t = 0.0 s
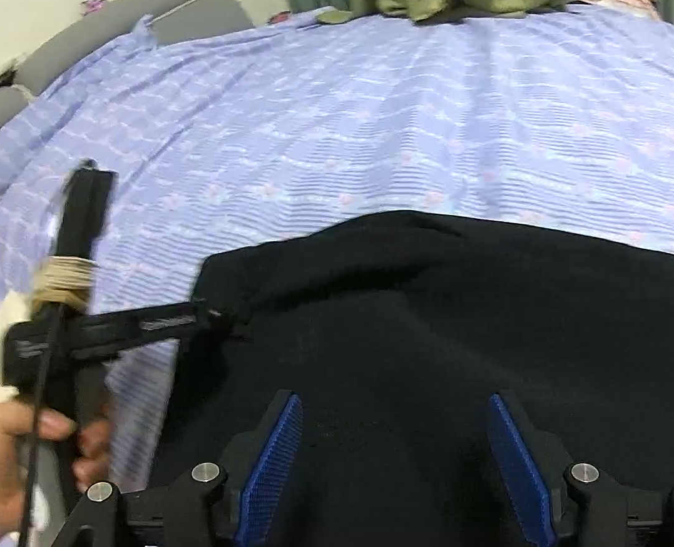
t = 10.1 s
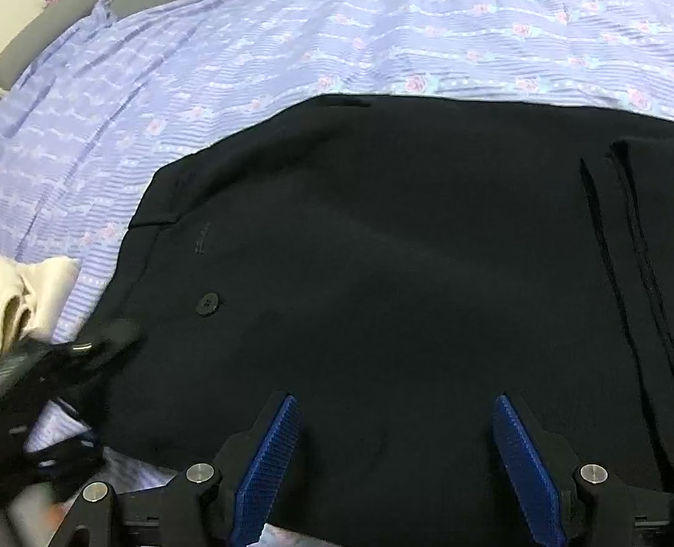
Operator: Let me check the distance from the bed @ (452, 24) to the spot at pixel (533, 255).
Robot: 29.4 centimeters.
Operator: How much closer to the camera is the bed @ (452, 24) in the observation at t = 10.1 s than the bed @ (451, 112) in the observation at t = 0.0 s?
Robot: 8.0 centimeters.
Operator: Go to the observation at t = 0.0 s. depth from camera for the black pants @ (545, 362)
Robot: 17.7 centimeters.
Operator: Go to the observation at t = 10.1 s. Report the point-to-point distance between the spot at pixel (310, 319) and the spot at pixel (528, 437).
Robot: 11.0 centimeters.
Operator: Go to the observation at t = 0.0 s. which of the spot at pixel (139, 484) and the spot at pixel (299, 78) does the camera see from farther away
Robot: The spot at pixel (299, 78).
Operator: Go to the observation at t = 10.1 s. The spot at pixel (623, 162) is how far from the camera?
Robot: 16.5 centimeters.
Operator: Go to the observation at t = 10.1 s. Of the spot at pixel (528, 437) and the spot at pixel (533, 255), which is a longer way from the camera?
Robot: The spot at pixel (533, 255).
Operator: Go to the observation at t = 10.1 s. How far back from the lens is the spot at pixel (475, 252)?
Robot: 16.7 centimeters.
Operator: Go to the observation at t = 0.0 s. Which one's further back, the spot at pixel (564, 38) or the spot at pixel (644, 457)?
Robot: The spot at pixel (564, 38).
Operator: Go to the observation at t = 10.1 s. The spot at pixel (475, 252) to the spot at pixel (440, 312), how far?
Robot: 3.6 centimeters.
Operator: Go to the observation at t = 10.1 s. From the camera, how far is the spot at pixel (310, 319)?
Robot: 17.2 centimeters.
